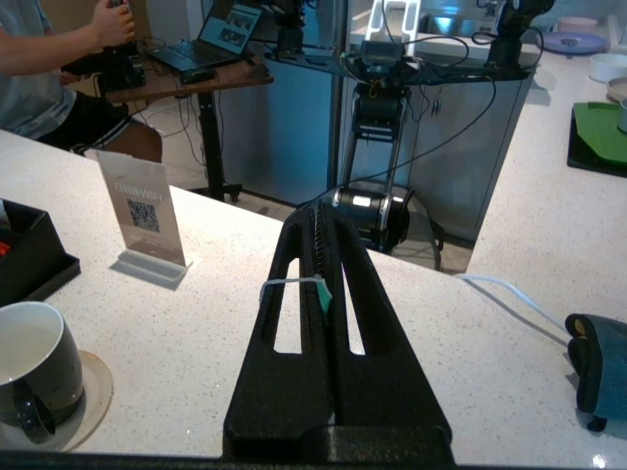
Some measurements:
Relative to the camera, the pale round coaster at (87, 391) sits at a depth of 403 mm.
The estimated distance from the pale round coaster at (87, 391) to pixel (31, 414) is 94 mm.
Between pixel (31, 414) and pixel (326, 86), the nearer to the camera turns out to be pixel (31, 414).
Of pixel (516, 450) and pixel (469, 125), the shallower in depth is pixel (516, 450).
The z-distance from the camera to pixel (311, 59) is 1314 mm.
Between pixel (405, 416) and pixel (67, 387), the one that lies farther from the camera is pixel (67, 387).
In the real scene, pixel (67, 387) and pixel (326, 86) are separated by 1430 mm, point to point.
